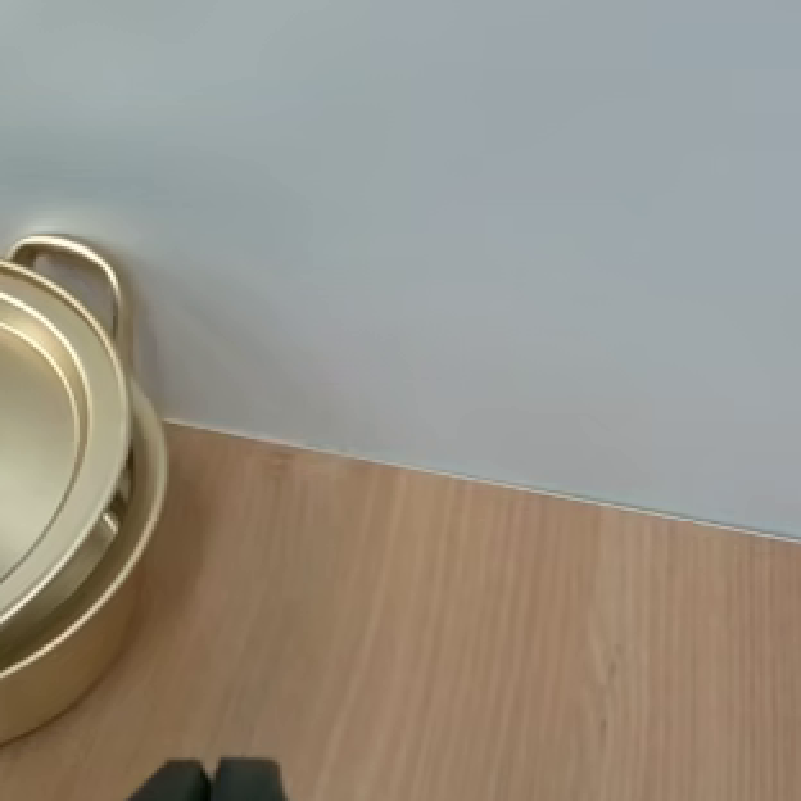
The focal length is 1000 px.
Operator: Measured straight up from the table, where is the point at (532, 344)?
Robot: about 76 mm
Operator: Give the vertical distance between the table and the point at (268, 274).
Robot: about 89 mm
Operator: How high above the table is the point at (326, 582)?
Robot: about 0 mm
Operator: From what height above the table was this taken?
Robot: about 309 mm
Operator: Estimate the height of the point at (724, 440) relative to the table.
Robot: about 46 mm
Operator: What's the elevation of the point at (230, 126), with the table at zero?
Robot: about 144 mm
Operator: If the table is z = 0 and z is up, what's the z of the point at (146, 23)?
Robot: about 174 mm
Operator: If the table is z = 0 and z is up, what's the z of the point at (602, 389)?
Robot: about 61 mm
